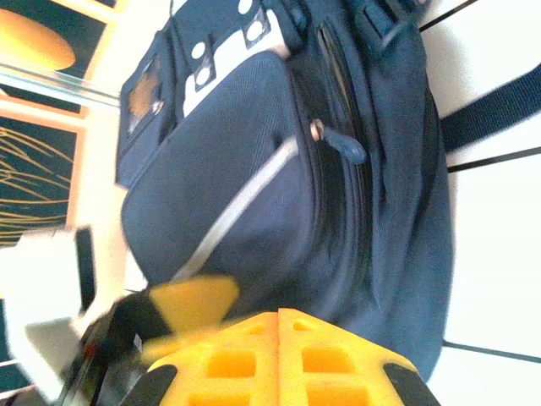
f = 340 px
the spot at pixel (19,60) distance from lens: 25 in.
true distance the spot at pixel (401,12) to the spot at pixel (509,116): 3 in.
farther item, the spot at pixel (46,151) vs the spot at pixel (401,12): The spot at pixel (46,151).
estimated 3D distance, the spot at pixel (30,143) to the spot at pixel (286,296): 28 in.
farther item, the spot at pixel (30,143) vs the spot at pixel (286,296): The spot at pixel (30,143).
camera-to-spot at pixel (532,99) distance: 7 in.
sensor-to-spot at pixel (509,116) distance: 7 in.
